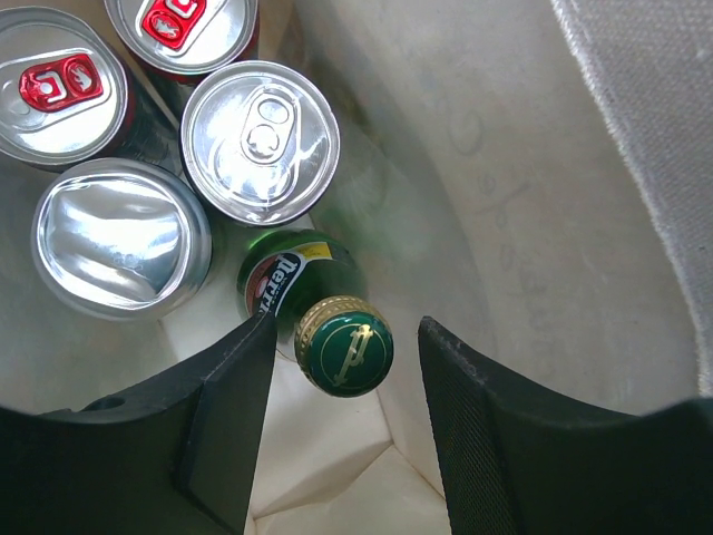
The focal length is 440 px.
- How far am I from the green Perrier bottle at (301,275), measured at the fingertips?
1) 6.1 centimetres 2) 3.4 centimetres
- 2)
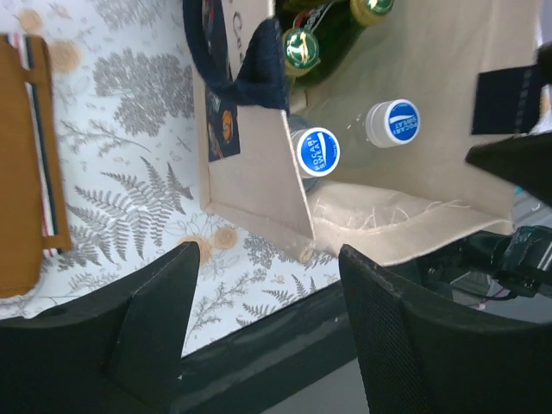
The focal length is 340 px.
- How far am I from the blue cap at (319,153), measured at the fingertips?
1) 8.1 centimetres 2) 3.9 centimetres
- 1)
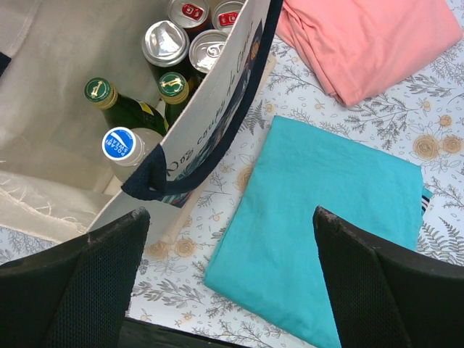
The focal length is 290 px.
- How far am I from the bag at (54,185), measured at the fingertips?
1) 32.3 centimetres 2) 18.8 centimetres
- 2)
